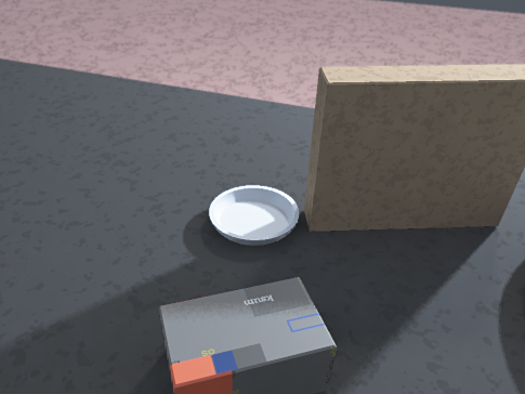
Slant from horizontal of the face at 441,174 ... 90°
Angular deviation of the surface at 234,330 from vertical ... 90°
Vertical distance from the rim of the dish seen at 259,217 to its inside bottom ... 0.007 meters
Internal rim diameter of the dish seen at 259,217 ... 0.047 meters
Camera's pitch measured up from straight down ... 54°
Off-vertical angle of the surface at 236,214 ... 90°
